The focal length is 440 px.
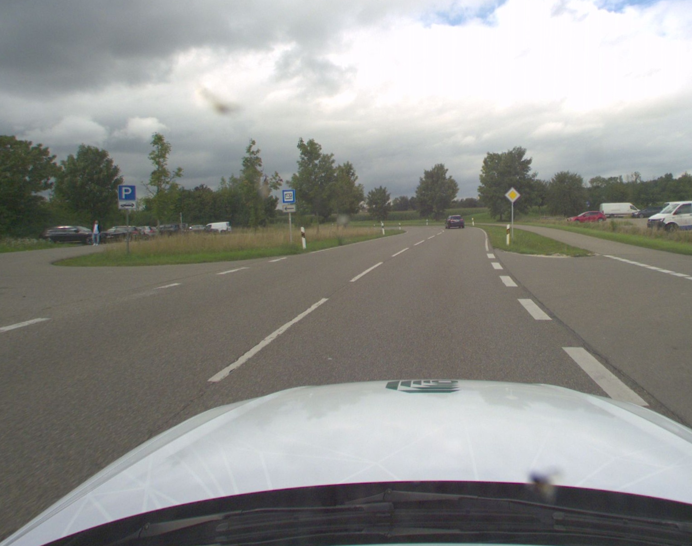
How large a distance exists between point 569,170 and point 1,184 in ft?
240

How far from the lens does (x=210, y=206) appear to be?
75.5m

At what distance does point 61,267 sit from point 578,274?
16.6m

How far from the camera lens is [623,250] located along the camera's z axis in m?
15.8

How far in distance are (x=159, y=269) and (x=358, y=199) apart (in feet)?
116

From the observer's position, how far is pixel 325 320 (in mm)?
6654

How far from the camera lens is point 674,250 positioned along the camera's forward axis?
14.7 metres

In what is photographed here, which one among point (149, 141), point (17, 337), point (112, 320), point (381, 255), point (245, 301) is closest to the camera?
point (17, 337)

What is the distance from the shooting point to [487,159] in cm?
6502

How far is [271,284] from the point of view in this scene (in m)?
9.92

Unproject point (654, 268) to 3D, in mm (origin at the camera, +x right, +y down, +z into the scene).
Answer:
(8114, -52, 10561)

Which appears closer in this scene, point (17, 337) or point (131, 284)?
point (17, 337)

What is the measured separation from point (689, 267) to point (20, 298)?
48.7ft

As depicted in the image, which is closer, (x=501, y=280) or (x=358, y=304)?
(x=358, y=304)

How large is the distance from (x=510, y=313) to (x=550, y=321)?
0.71 m

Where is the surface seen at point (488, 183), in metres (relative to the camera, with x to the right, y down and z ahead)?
(22.48, -13.71, 65.64)

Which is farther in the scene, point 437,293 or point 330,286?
point 330,286

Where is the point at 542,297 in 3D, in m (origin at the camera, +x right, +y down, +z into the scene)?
(3.57, 0.46, 7.67)

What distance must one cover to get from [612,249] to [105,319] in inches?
652

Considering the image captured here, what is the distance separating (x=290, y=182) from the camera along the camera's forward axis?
34.1 meters

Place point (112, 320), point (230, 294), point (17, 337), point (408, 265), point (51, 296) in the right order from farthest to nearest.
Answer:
point (408, 265) → point (51, 296) → point (230, 294) → point (112, 320) → point (17, 337)

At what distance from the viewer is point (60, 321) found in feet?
23.1

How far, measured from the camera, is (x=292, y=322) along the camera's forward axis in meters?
6.49
